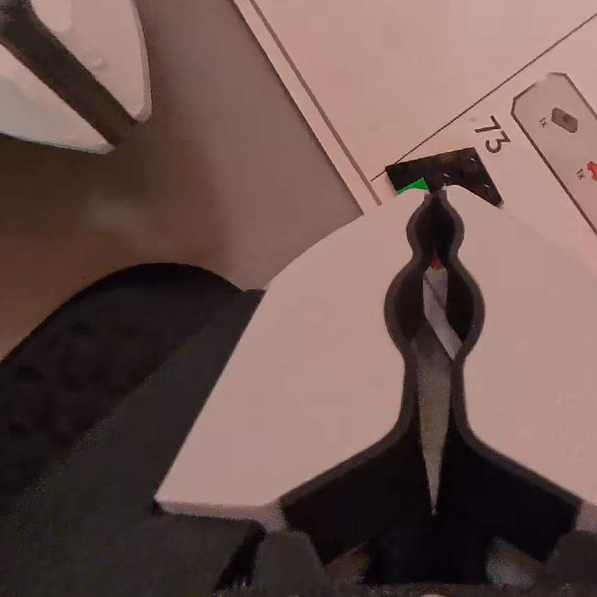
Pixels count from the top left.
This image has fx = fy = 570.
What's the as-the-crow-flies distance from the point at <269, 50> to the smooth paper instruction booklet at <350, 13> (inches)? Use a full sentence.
The distance separating the point at <269, 50> and the smooth paper instruction booklet at <350, 13> is roughly 1.1 inches.

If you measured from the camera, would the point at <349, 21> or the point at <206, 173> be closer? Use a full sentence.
In the comparison between the point at <349, 21> and the point at <206, 173>, the closer to the camera is the point at <349, 21>.

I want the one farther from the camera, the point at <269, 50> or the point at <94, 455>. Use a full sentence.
Looking at the point at <269, 50> and the point at <94, 455>, the one further back is the point at <269, 50>.

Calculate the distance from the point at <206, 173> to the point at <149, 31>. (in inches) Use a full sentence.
The segment joining the point at <206, 173> and the point at <149, 31> has a length of 2.1 inches.

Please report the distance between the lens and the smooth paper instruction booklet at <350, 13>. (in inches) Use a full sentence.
From the viewpoint of this photo, the smooth paper instruction booklet at <350, 13> is 6.2 inches away.

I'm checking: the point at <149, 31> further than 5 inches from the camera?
Yep

